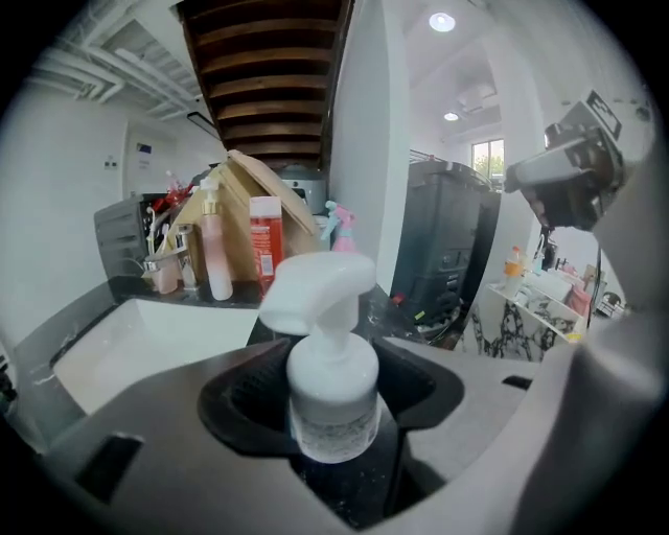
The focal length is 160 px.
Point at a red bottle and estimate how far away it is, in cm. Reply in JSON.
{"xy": [266, 242], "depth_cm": 26.9}
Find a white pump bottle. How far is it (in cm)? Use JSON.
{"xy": [332, 393], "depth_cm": 6.4}
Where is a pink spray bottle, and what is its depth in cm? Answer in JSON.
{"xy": [344, 230], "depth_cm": 32.8}
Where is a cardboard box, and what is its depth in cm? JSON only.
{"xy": [243, 193], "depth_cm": 29.8}
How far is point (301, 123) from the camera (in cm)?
148.9
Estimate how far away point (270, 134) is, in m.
1.488
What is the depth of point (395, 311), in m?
0.310
